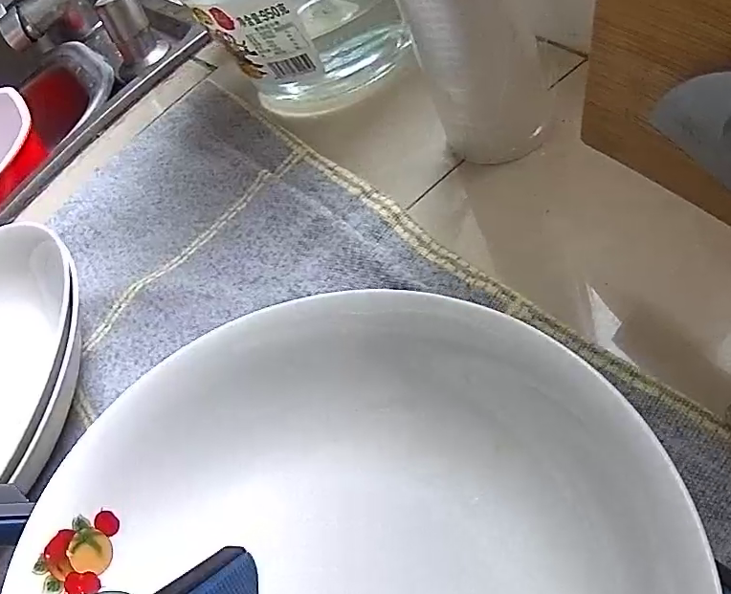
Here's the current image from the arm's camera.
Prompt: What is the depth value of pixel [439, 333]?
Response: 0.149 m

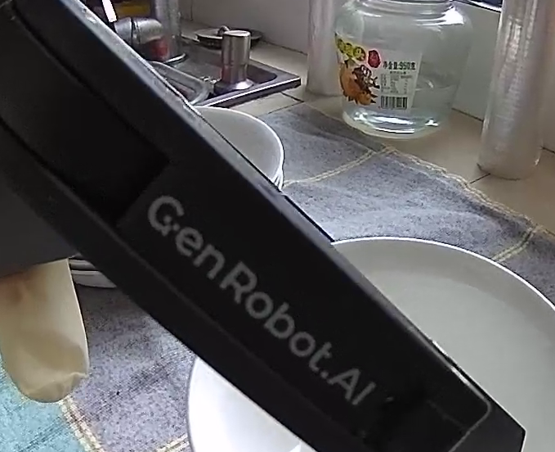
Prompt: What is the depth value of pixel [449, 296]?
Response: 0.176 m

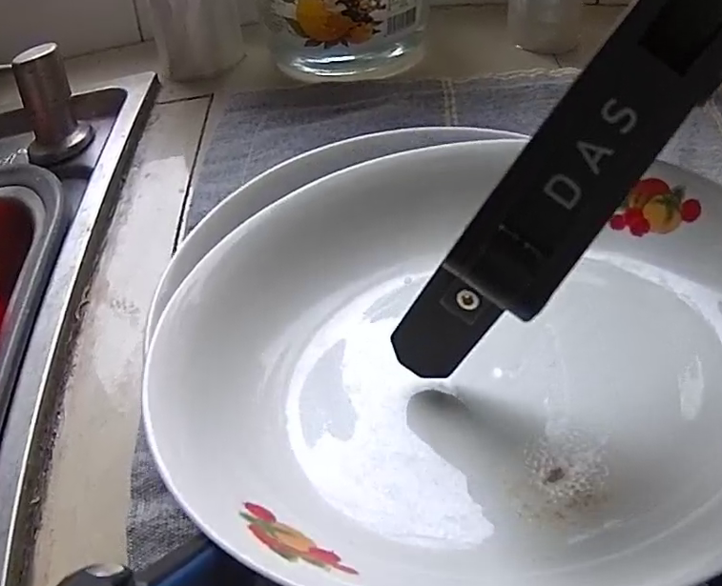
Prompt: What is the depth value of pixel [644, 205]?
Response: 0.198 m

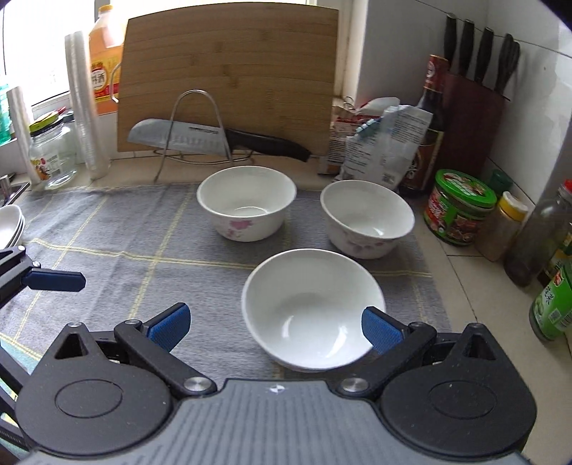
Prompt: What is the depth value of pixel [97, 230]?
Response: 0.317 m

